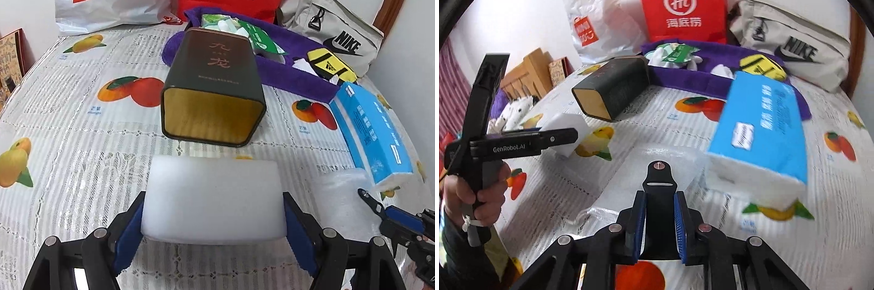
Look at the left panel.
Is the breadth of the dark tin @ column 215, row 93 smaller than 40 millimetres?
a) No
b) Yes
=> a)
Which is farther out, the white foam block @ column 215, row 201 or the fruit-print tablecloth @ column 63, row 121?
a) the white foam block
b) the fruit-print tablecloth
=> b)
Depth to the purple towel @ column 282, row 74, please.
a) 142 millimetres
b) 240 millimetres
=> b)
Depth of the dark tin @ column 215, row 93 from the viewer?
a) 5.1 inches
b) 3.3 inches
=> a)
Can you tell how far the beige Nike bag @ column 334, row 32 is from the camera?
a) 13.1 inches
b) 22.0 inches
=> a)
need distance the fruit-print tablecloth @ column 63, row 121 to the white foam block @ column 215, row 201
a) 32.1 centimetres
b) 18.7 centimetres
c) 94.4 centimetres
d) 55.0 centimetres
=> b)
